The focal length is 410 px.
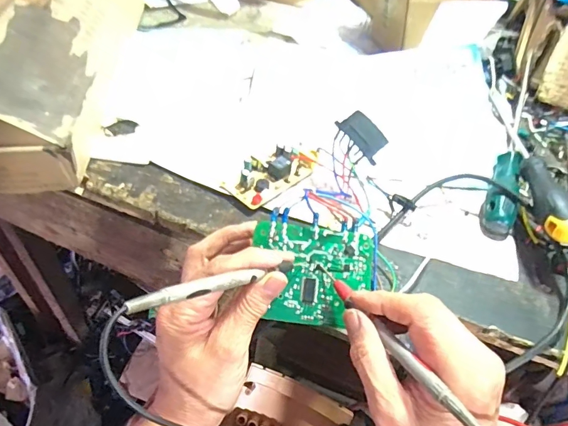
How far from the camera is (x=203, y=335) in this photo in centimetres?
28.0

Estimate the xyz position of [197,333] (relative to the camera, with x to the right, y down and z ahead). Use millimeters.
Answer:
(-58, 81, 278)

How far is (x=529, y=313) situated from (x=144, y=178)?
0.361m

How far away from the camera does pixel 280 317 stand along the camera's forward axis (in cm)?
31.5

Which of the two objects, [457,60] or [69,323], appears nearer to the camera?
[457,60]

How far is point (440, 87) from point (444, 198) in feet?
0.521

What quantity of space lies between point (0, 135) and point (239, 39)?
1.239ft

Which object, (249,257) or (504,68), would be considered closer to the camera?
(249,257)

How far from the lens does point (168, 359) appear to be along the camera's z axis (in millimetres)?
276

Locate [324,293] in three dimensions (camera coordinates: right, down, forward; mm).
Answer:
(31, 62, 321)

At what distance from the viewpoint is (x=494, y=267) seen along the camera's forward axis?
0.365m

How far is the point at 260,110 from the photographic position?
503 mm

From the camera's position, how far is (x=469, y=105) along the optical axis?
0.476 meters

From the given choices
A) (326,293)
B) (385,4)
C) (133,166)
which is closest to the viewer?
(326,293)

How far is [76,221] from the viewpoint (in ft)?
1.666

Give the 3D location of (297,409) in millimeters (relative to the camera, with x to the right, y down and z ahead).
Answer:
(12, 185, 391)

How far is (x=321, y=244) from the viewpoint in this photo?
1.091ft

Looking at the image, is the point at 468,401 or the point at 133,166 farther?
the point at 133,166

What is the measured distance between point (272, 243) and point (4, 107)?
24.8 cm

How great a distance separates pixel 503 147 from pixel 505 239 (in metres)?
0.109

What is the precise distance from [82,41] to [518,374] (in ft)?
1.933

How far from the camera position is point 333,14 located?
66.1cm

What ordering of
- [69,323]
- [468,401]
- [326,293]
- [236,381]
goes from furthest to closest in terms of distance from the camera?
1. [69,323]
2. [326,293]
3. [236,381]
4. [468,401]
